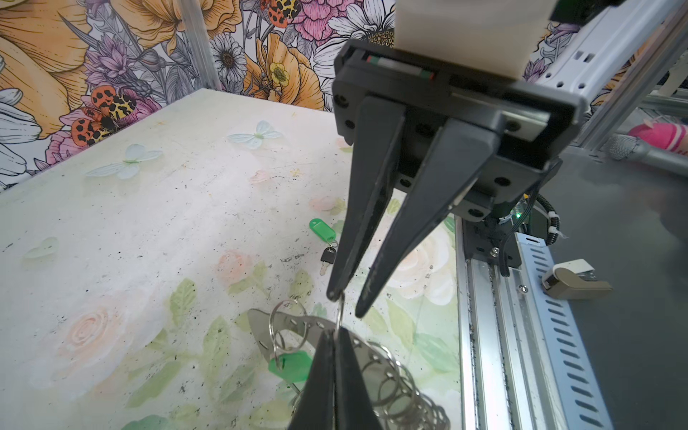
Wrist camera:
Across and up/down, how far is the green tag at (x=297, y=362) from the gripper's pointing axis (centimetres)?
The gripper should go 4.0 cm left and 15.2 cm down.
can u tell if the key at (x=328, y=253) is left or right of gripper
Hmm, left.
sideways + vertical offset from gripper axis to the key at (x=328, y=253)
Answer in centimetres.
The in-plane displacement from the gripper axis to the key at (x=328, y=253) amounts to 1.2 cm left and 11.6 cm down.
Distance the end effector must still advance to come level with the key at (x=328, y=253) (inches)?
Looks like 8.3 in.
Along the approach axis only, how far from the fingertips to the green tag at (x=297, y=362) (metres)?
The green tag at (x=297, y=362) is 0.090 m ahead.
